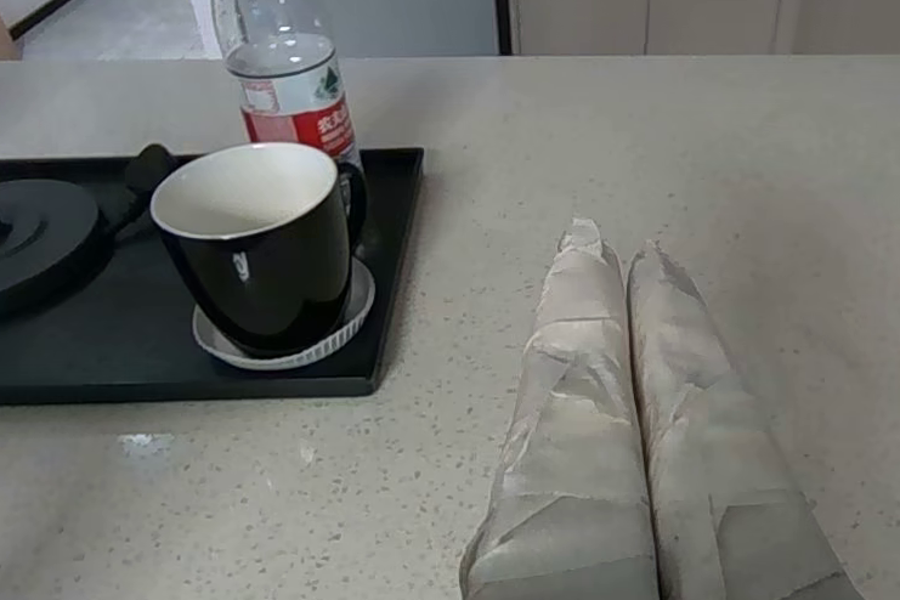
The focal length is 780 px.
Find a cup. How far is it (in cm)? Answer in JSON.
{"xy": [269, 266], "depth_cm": 38.3}
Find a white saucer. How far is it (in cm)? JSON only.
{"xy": [361, 293], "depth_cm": 45.6}
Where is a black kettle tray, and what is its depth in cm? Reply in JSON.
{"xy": [96, 347], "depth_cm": 43.7}
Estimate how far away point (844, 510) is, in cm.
36.2
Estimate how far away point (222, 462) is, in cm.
38.2
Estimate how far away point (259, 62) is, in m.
0.453
